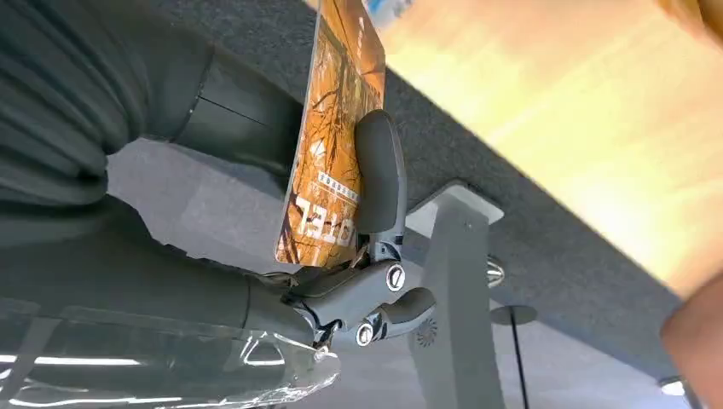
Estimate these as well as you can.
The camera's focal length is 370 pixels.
Input: Estimate the camera's range to the point at (442, 123).
[A] 0.3 m
[B] 0.6 m
[C] 2.2 m
[D] 1.2 m
Output: [D] 1.2 m
Input: Which object lies further away from the lens, the point at (255, 204) or the point at (479, 270)?
[A] the point at (255, 204)
[B] the point at (479, 270)
Output: [A] the point at (255, 204)
Input: Is the point at (683, 275) nearer than 0.9 m to the camera or not?
[A] Yes
[B] No
Output: [A] Yes
